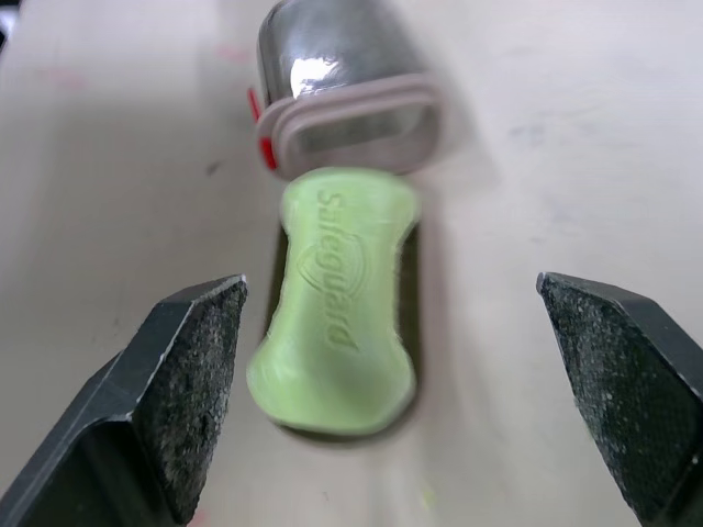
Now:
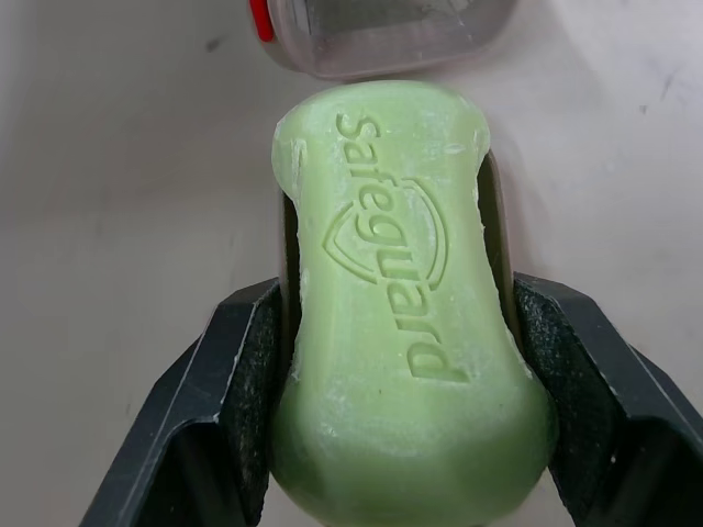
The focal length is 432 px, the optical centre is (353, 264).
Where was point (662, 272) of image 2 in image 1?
[531, 374]
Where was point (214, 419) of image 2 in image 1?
on the gripper
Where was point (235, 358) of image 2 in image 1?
on the gripper
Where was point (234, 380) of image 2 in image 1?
on the gripper
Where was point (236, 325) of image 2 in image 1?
on the gripper
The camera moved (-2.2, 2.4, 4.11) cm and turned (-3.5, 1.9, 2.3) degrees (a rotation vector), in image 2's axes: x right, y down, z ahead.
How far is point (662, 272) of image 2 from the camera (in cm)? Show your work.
Match in image 1: (531, 374)
Lens distortion: small
Corrected for the turn = (531, 374) rotated by (3.5, -1.9, -2.3) degrees = (516, 338)
Disparity in x = 516 - 662 = -146 px
Pixels from centre = 516 - 353 = 163 px
Depth = (focal length * move right - pixels from centre * move ahead) / disparity = (432 * (-2.2) - 163 * 4.11) / (-146) = (-950.4 - 669.93) / (-146) = -1620.33 / (-146) = 11.1 cm
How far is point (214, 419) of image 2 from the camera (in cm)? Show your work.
Match in image 1: it moves with the camera, so can't triangulate
Depth ~ 5.7 cm
